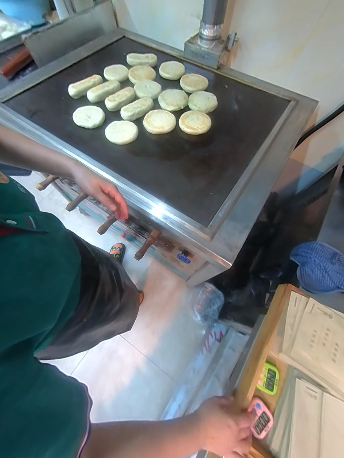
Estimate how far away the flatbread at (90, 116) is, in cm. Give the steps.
Opposite edges: (72, 117), (105, 117)
Physical size ≈ 12.8 cm
Apparent size = 105 - 72 = 33 px
Focal length ≈ 170 px
Distance from the camera = focal length * physical size / apparent size = 170 * 12.8 / 33 = 65.9 cm
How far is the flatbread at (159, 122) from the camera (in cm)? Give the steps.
Opposite edges: (142, 122), (176, 122)
Physical size ≈ 13.0 cm
Apparent size = 176 - 142 = 34 px
Distance from the camera = focal length * physical size / apparent size = 170 * 13.0 / 34 = 65.0 cm
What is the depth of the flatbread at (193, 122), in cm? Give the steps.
Opposite edges: (178, 122), (211, 122)
Physical size ≈ 13.0 cm
Apparent size = 211 - 178 = 33 px
Distance from the camera = focal length * physical size / apparent size = 170 * 13.0 / 33 = 67.0 cm
